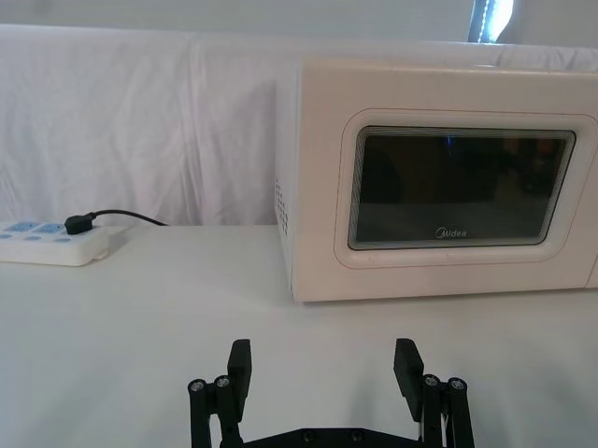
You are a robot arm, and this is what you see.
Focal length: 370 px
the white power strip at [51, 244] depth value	47.3 cm
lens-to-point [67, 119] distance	60.1 cm
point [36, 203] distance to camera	64.1 cm
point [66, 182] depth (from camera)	63.3 cm
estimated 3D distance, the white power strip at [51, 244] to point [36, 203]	22.7 cm
